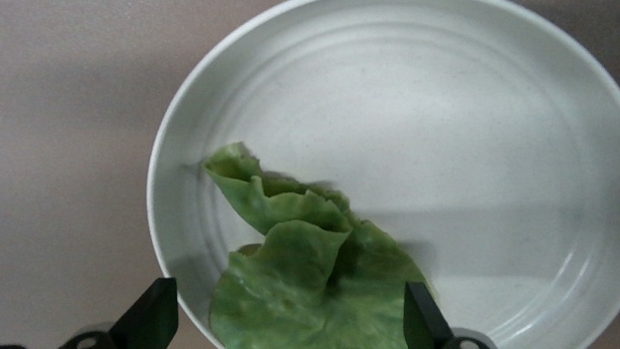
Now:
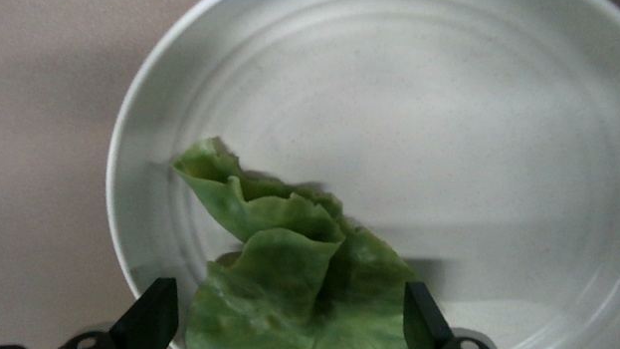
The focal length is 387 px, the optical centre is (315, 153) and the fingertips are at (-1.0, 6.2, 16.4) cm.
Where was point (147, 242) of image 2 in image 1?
[178, 235]
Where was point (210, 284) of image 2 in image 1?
[231, 273]
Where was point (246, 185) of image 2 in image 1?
[266, 184]
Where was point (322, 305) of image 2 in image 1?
[332, 290]
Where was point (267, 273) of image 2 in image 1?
[284, 260]
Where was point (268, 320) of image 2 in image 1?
[283, 304]
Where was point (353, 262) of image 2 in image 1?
[359, 251]
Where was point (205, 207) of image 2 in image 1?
[230, 203]
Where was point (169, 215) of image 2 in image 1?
[197, 211]
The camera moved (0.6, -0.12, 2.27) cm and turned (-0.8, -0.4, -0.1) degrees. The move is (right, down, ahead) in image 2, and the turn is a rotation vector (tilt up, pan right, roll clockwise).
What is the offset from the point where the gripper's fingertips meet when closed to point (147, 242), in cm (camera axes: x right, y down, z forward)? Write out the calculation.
Match in image 1: (178, 235)
Lens distortion: small
With the camera's turn undone = (178, 235) rotated by (0.8, 0.4, 0.1) degrees = (181, 229)
Disparity in x = 181 - 147 = 34 px
Pixels from centre = 181 - 315 = -134 px
Depth = (focal length * move right - pixels from centre * move ahead) / disparity = (387 * 0.6 - (-134) * 2.27) / 34 = (232.2 - (-304.18)) / 34 = 536.38 / 34 = 15.8 cm
Right of the camera = (x - centre x) * depth / focal length = (147 - 315) * 15.8 / 387 = -6.9 cm
Down from the camera = (y - centre y) * depth / focal length = (242 - 153) * 15.8 / 387 = 3.6 cm
From the fingertips = (right, down, depth) - fingertips = (-6.9, 3.6, 15.8) - (-1.0, 6.2, 16.4) = (-5.9, -2.6, -0.6) cm
Would the fingertips close on that exact spot? no
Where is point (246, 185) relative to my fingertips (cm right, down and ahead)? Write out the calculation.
Match in image 1: (266, 184)
Lens distortion: small
With the camera's turn undone = (266, 184) rotated by (0.8, 0.4, 0.1) degrees = (269, 178)
Disparity in x = 269 - 246 = 23 px
Pixels from centre = 269 - 315 = -46 px
Depth = (focal length * move right - pixels from centre * move ahead) / disparity = (387 * 0.6 - (-46) * 2.27) / 23 = (232.2 - (-104.42)) / 23 = 336.62 / 23 = 14.6 cm
Right of the camera = (x - centre x) * depth / focal length = (246 - 315) * 14.6 / 387 = -2.6 cm
Down from the camera = (y - centre y) * depth / focal length = (185 - 153) * 14.6 / 387 = 1.2 cm
From the fingertips = (right, down, depth) - fingertips = (-2.6, 1.2, 14.6) - (-1.0, 6.2, 16.4) = (-1.6, -5.0, -1.8) cm
Would the fingertips close on that exact spot? no
